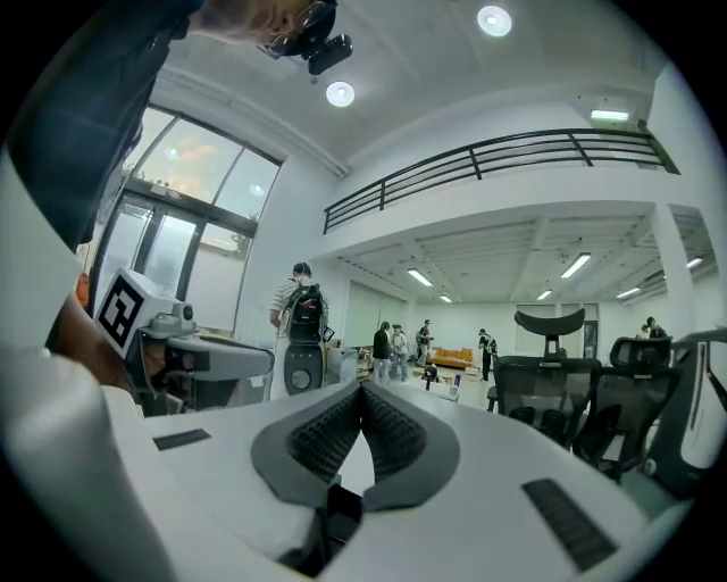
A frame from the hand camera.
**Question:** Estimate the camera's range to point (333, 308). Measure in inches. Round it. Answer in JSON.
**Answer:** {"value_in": 152}

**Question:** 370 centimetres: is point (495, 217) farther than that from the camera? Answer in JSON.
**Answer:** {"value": false}

